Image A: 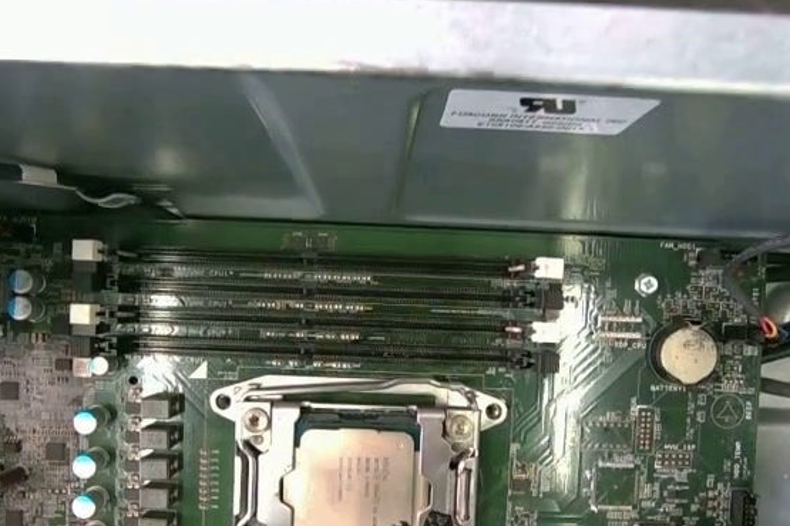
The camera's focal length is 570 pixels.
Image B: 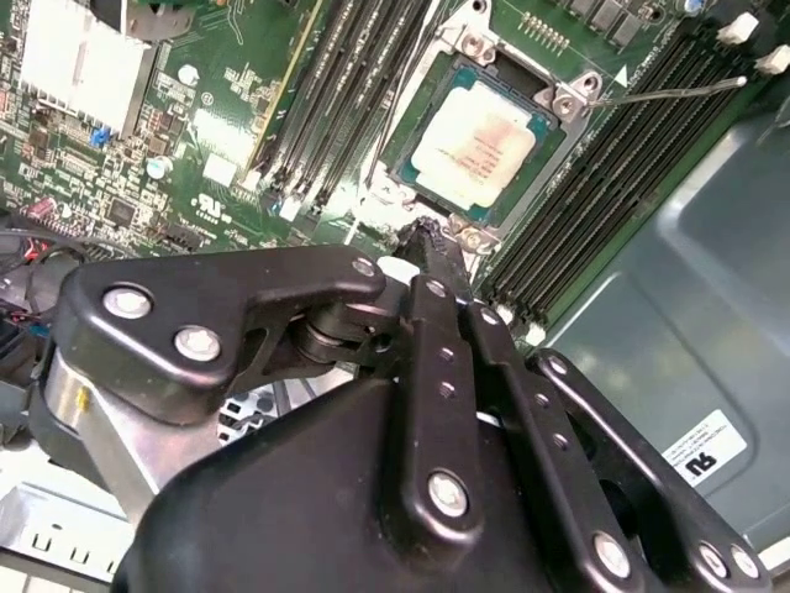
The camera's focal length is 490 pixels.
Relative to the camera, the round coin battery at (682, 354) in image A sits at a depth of 20 cm.
